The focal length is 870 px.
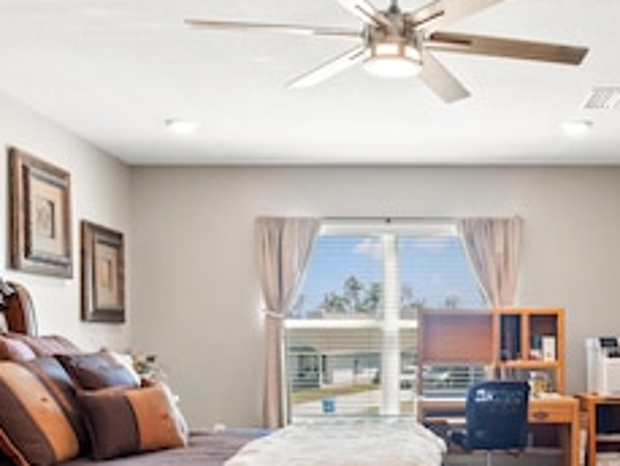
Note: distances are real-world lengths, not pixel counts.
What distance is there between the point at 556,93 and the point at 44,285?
2948 mm

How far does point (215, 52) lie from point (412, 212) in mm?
2837

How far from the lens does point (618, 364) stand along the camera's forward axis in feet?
18.6

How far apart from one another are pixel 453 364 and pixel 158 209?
243cm

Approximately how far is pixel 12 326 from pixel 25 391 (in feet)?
4.14

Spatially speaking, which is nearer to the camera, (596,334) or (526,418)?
(526,418)

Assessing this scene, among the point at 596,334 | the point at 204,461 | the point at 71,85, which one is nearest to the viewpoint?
the point at 204,461

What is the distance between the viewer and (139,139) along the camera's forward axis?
5.70 m

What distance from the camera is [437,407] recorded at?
19.1 ft

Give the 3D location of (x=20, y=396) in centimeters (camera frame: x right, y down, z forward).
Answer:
(-95, 56, 302)

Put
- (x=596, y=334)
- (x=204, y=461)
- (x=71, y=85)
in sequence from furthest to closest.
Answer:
(x=596, y=334)
(x=71, y=85)
(x=204, y=461)

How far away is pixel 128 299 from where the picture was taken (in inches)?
255

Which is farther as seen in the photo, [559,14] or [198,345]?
[198,345]

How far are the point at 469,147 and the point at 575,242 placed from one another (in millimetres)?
1212

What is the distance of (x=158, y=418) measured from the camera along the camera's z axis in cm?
337

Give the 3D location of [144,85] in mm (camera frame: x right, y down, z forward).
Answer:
(-780, -705, 4460)

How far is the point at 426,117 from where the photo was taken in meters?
4.97

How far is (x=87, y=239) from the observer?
5.63m

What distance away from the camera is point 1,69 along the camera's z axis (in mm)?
4240

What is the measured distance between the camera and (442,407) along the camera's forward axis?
581 centimetres

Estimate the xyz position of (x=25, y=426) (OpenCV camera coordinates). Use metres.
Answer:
(-0.91, 0.64, 2.95)

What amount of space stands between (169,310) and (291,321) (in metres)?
0.89

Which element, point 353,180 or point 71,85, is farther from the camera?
point 353,180
